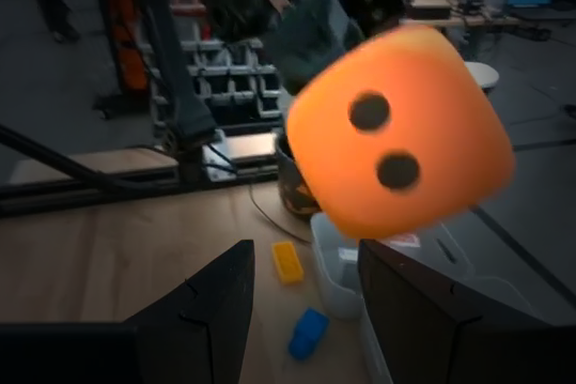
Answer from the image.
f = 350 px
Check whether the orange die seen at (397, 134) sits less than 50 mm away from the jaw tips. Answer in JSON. {"answer": false}
